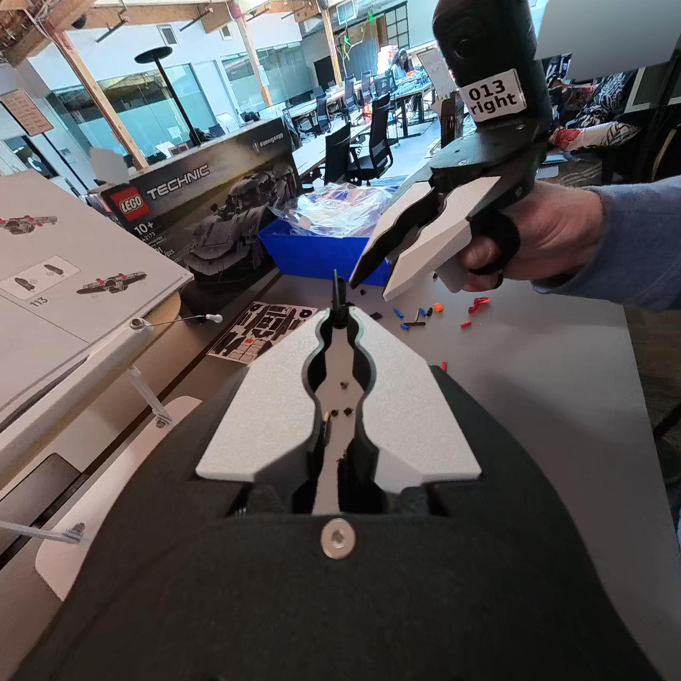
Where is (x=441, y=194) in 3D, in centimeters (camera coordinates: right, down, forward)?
(8.0, -11.6, 22.7)

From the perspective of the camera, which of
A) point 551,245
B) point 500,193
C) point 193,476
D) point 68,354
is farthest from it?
point 68,354

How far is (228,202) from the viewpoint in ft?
1.830

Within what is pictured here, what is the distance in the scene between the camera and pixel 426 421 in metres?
0.075

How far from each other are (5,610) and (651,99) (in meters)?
2.121

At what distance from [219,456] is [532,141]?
9.34 inches

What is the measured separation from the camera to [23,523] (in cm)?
35.4

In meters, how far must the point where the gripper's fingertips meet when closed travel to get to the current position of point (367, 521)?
0.111

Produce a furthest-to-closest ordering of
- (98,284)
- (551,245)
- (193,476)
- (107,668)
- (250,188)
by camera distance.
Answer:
(250,188)
(98,284)
(551,245)
(193,476)
(107,668)

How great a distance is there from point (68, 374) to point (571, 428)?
0.450m

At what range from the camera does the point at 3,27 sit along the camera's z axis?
429.8 centimetres

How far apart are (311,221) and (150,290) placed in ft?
1.077

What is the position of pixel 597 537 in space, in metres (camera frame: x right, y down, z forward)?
(0.195, 0.150, 0.216)

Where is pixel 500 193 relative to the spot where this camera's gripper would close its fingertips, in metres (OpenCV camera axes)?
(0.092, -0.069, 0.014)

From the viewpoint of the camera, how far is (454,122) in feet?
4.955

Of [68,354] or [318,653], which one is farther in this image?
[68,354]

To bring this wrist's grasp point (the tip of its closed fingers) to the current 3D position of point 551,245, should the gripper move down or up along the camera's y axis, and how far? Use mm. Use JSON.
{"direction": "up", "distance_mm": 54}

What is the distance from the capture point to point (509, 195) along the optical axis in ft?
0.548

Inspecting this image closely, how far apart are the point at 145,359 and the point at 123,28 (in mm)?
7831

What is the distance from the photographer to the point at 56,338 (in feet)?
0.791

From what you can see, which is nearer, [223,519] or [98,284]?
[223,519]

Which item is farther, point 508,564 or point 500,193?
point 500,193

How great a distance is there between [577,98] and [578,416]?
6.636ft

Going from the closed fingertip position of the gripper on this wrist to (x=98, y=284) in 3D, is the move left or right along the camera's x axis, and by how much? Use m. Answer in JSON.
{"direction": "left", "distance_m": 0.240}

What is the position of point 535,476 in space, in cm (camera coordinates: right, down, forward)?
(4.3, 3.0, 6.3)

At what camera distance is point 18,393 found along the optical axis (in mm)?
209

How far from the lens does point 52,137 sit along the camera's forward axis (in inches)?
192.99
